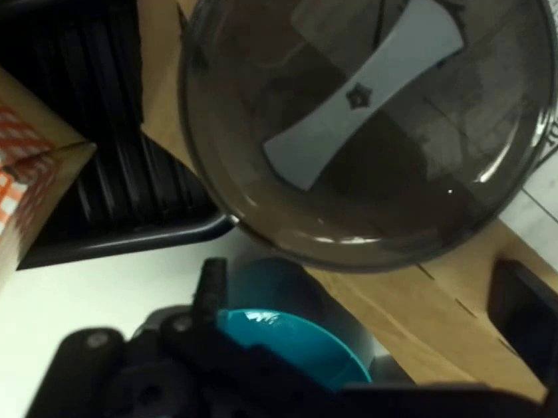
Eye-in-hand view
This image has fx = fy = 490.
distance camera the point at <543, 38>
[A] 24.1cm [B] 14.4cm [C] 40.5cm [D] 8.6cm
B

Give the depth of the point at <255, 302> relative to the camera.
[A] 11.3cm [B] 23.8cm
B

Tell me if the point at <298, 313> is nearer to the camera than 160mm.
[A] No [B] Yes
A

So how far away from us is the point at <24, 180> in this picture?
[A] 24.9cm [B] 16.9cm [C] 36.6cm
B

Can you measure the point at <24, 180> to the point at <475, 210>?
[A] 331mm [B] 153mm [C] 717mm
B

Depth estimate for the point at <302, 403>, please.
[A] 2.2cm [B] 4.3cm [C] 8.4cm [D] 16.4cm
C

